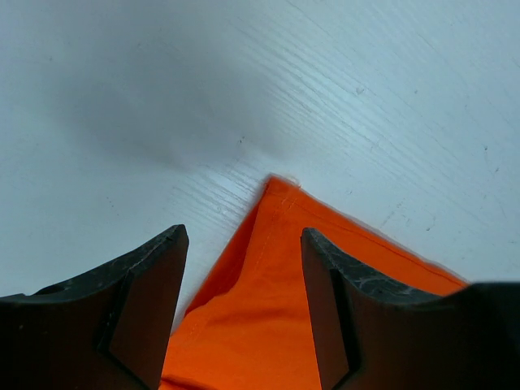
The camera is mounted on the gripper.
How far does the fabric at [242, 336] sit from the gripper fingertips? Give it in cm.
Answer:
The fabric at [242, 336] is 13.0 cm away.
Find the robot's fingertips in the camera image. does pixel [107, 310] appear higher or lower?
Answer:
Pixel [107, 310] is lower in the camera image.
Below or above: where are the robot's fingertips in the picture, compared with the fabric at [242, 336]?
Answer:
The robot's fingertips appear above the fabric at [242, 336] in the picture.
